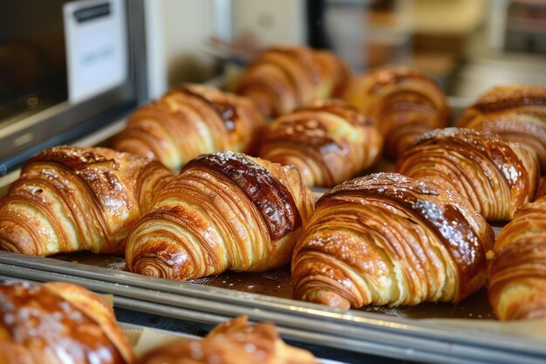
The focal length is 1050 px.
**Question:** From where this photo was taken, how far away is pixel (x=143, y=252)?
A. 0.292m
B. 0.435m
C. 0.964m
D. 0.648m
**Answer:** D

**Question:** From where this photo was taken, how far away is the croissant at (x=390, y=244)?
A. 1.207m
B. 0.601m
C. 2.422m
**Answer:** B

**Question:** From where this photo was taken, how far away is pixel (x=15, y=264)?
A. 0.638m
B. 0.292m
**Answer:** A

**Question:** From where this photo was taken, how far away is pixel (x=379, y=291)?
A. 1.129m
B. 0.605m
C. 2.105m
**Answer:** B

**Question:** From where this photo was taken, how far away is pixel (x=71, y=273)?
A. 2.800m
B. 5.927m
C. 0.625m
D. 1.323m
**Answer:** C

